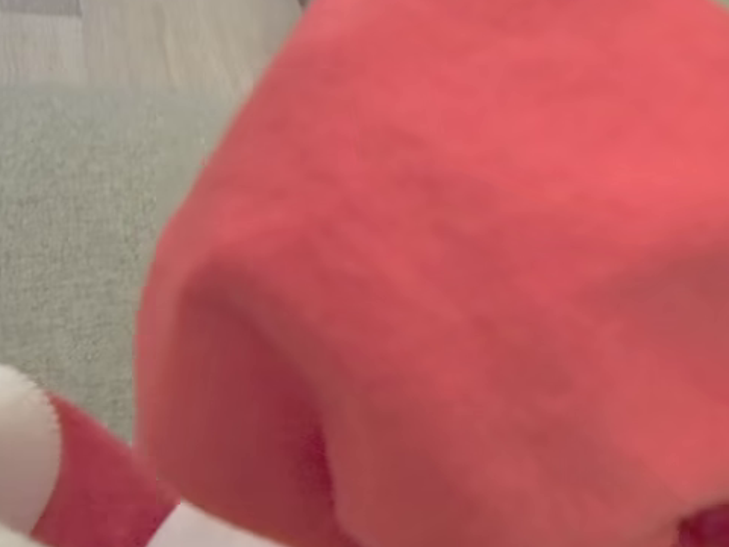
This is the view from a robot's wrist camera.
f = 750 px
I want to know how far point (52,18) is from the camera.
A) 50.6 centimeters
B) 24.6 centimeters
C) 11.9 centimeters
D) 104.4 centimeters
D
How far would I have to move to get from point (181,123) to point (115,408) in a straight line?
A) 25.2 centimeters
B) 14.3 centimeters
B
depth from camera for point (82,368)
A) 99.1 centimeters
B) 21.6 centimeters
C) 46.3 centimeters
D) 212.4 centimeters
B
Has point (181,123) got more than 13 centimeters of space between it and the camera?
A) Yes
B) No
A
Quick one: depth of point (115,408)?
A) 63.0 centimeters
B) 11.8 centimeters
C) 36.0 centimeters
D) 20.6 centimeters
D
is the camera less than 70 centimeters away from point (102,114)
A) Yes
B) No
A
